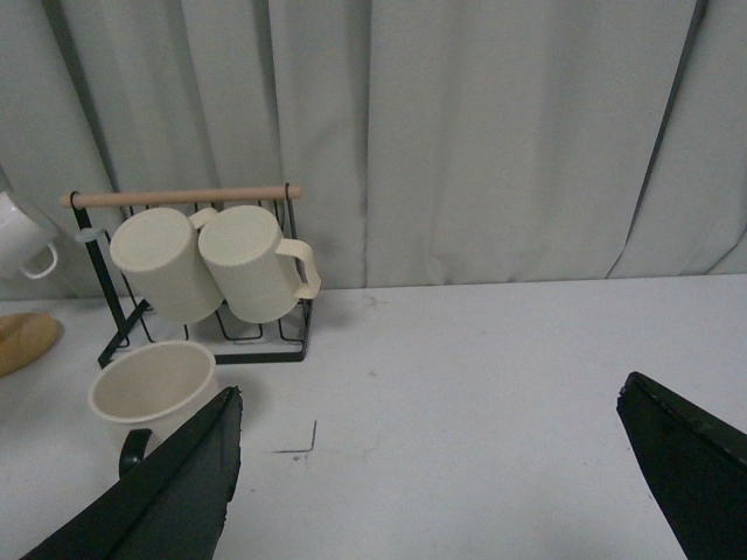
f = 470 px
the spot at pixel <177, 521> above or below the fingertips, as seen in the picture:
Below.
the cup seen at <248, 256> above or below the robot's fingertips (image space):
Above.
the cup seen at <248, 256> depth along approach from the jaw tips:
29.1 centimeters.
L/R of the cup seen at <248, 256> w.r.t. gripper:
Left.
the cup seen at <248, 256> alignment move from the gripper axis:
Left: 12.0 centimeters, then down: 11.3 centimeters.
